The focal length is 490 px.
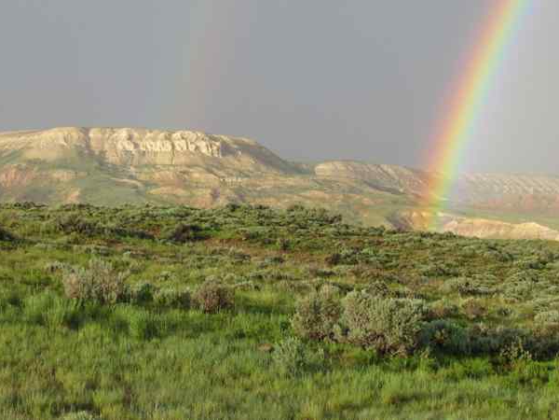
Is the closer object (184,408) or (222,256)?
(184,408)

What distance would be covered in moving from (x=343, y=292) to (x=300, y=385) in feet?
24.8

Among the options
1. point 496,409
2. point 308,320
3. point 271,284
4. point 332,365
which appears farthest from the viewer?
point 271,284

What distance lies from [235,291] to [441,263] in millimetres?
19787

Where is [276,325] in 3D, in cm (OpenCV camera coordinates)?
(-6, 199, 838)

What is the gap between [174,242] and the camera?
84.0 feet

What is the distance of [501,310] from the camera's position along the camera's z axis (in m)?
13.4

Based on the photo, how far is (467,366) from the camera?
7.20 m

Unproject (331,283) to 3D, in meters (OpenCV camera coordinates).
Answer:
(1.54, 2.18, 14.47)

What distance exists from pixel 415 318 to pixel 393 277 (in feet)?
43.2

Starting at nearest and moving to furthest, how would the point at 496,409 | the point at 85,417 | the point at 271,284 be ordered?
the point at 85,417
the point at 496,409
the point at 271,284

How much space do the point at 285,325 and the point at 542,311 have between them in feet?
29.3

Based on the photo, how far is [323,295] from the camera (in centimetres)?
852

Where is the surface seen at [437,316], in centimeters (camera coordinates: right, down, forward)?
(355, 240, 1091)

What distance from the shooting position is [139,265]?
14233 mm

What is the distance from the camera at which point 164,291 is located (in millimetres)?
9460

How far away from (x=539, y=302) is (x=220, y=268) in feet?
33.9

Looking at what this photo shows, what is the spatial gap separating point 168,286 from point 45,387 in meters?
6.20

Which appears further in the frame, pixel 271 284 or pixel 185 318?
pixel 271 284

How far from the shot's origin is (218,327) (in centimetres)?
799

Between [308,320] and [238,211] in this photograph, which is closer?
[308,320]

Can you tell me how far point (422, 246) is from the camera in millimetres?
35313

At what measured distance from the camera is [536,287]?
71.4 ft
